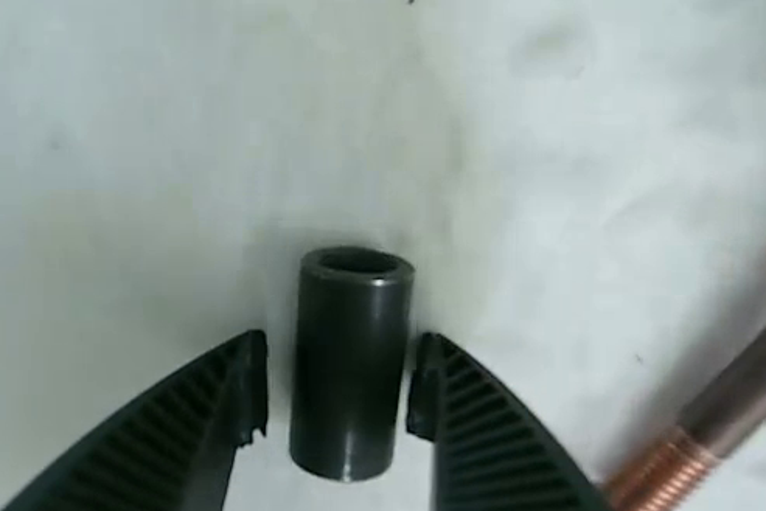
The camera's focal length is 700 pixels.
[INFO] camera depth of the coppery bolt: 4.9 inches
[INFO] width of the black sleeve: 0.8 inches
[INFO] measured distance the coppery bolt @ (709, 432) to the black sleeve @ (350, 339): 2.6 inches
